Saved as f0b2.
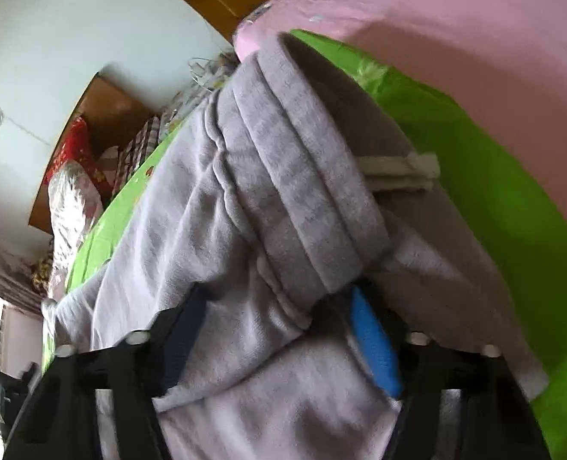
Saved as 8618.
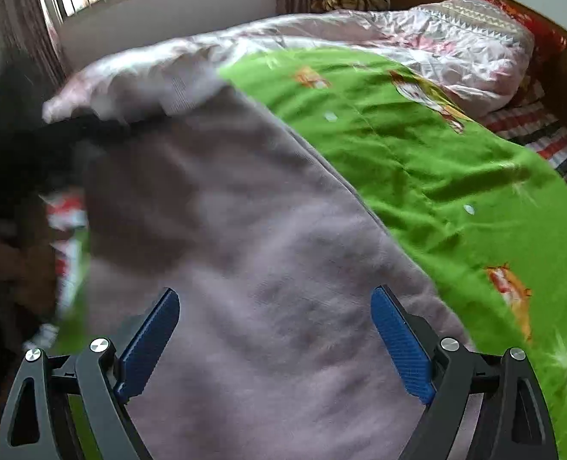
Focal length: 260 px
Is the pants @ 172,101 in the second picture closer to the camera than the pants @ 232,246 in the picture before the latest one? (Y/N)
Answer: N
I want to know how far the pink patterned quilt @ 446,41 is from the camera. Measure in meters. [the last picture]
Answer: approximately 0.674 m
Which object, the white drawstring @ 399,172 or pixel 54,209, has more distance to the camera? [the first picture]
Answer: pixel 54,209
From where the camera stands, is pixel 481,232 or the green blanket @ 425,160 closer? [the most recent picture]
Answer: pixel 481,232
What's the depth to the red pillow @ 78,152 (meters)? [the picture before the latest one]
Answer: approximately 1.158 m
